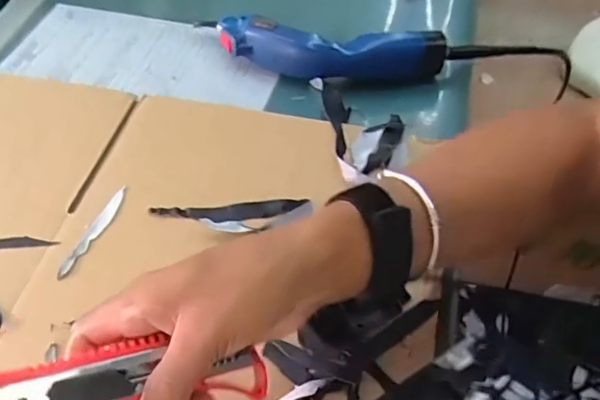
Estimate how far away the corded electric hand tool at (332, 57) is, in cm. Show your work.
Opposite edges: (218, 38), (448, 57)
Physical size across the view ≈ 22.9 cm
Size in pixels = sqrt((448 - 218)^2 + (57 - 38)^2) = 231 px
Focal length ≈ 530 px
Distance = focal length * physical size / size in pixels = 530 * 22.9 / 231 = 52.5 cm
